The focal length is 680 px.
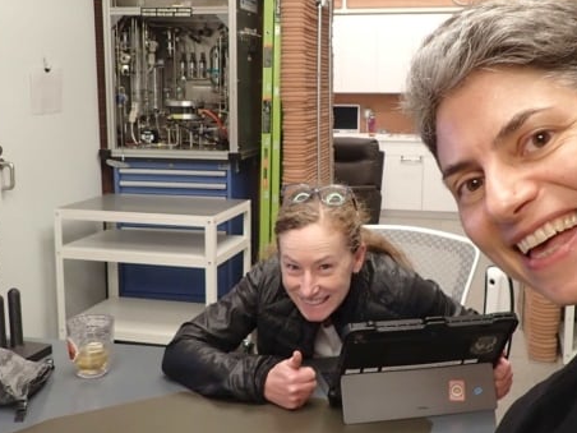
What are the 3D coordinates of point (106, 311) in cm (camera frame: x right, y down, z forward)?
(-91, 47, 347)

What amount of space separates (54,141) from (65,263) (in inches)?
23.6

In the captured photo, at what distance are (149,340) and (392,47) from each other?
4645mm

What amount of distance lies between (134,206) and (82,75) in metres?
0.81

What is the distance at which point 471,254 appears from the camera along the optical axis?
7.29 feet

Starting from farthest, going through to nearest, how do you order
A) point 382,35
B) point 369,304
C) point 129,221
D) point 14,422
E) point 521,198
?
point 382,35 > point 129,221 > point 369,304 > point 14,422 > point 521,198

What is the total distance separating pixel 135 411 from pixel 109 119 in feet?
8.21

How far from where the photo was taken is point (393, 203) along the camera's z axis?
6.87 m

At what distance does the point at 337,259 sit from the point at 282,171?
1935mm

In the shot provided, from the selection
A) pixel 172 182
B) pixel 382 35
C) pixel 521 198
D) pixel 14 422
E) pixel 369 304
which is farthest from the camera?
pixel 382 35

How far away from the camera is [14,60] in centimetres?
301

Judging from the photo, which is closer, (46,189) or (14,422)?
(14,422)

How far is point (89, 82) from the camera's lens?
3611 millimetres

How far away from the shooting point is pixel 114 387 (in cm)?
153

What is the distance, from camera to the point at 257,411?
1409 millimetres

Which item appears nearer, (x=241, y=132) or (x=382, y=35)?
(x=241, y=132)

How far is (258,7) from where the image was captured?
3.68 m

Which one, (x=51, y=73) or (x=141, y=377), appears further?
(x=51, y=73)

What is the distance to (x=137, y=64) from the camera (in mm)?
3676

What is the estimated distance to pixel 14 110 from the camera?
303 centimetres

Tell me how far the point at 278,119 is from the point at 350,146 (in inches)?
107

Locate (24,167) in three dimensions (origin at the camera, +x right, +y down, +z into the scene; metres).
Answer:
(-1.19, -0.22, 3.13)

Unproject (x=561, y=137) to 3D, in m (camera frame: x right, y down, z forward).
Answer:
(0.26, -0.08, 0.65)
